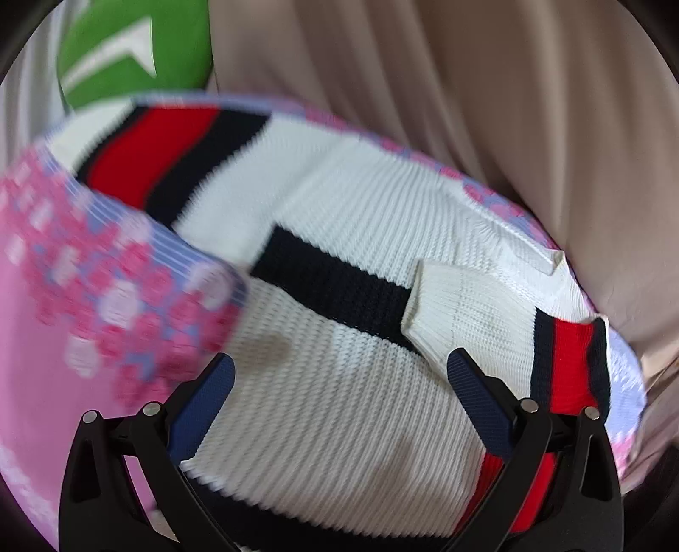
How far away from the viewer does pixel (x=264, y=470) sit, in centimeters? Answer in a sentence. I'd say 11.5 cm.
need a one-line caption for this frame A gripper hovers over a white ribbed knit sweater with black and red stripes, with one sleeve folded across it.
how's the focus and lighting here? Lighting is soft and fairly even, the middle is reasonably sharp, and the left side and background are blurry.
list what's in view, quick A striped knit sweater, pink and blue floral fabric, a round green item with a white arrow-like shape, beige draped cloth and two gripper fingers with blue pads.
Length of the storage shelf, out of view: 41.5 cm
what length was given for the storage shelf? 41.5 cm
